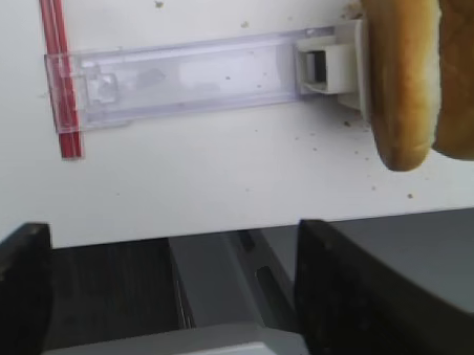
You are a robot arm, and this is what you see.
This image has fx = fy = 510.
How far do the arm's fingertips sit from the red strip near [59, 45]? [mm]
approximately 159 mm
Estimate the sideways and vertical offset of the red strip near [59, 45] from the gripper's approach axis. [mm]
54 mm to the left / 21 mm up
